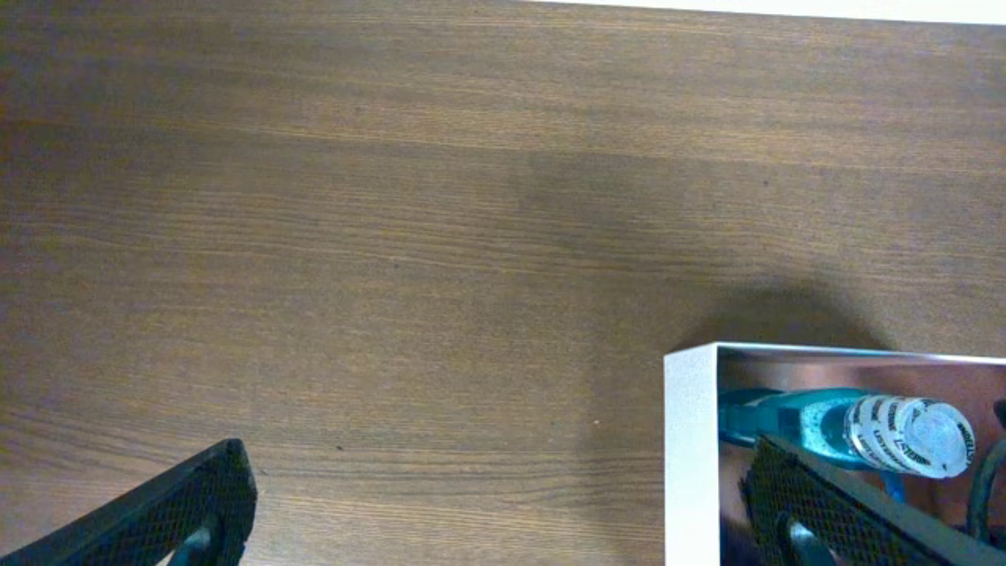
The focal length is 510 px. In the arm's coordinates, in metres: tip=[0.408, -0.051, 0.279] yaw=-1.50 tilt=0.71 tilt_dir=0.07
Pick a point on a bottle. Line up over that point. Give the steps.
Bottle: pixel (871, 431)
Spot straight below the gripper: (504, 428)
Gap right in the image ≈ 0.163 m
Gap up in the image ≈ 0.003 m
Image right, in the arm's axes = (cos(yaw), sin(yaw)) = (cos(-1.50), sin(-1.50)) = (0.071, -0.997)
Image up, in the arm's axes = (-sin(yaw), cos(yaw)) = (0.997, 0.071)
Move = gap right × image right + gap up × image up = 0.163 × (0.071, -0.997) + 0.003 × (0.997, 0.071) = (0.015, -0.162) m
Target = tip + move = (0.408, -0.051) + (0.015, -0.162) = (0.423, -0.213) m
Length of the move = √(0.015² + (-0.162)²) = 0.163 m
Lined up to begin with (within 0.02 m)? 0.163 ≥ 0.02, so no
